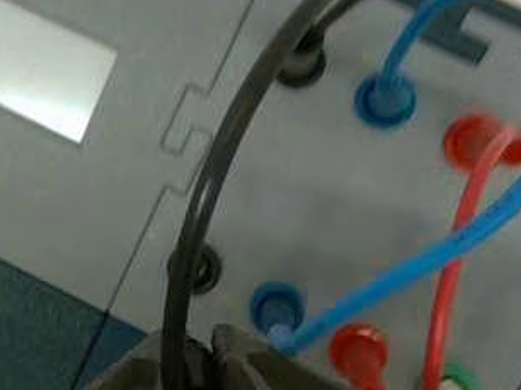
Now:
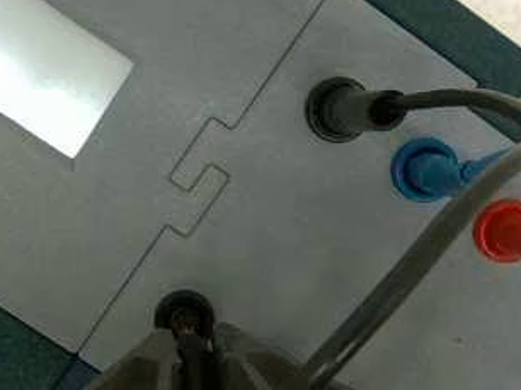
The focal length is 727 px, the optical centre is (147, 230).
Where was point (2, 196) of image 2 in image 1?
[26, 182]
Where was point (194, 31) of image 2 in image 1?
[162, 16]
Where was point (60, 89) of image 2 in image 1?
[60, 85]
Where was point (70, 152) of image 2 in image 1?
[76, 136]
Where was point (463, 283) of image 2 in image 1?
[444, 200]
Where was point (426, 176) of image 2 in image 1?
[386, 104]
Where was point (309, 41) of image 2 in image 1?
[261, 5]
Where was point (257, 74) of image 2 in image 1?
[221, 42]
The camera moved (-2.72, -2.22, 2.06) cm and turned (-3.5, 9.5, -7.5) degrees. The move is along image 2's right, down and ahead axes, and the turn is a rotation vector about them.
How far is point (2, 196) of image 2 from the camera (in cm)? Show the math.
Same point in image 1: (26, 182)
Lens distortion: small
With the camera's turn undone = (26, 182) rotated by (3.5, -9.5, 7.5) degrees = (-93, 110)
Parallax in x = -93 − 2 = -95 px
Pixels from centre = -93 − 147 = -240 px
Depth = (focal length × move right − pixels from centre × move ahead) ÷ parallax = (727 × (-2.72) − (-240) × 2.06) ÷ (-95) = (-1977.44 − (-494.4)) ÷ (-95) = -1483.04 ÷ (-95) = 15.6 cm
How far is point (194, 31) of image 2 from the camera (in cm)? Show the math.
Same point in image 1: (162, 16)
Lens distortion: small
With the camera's turn undone = (162, 16) rotated by (3.5, -9.5, 7.5) degrees = (72, -39)
Parallax in x = 72 − 194 = -122 px
Pixels from centre = 72 − 147 = -75 px
Depth = (focal length × move right − pixels from centre × move ahead) ÷ parallax = (727 × (-2.72) − (-75) × 2.06) ÷ (-122) = (-1977.44 − (-154.5)) ÷ (-122) = -1822.94 ÷ (-122) = 14.9 cm
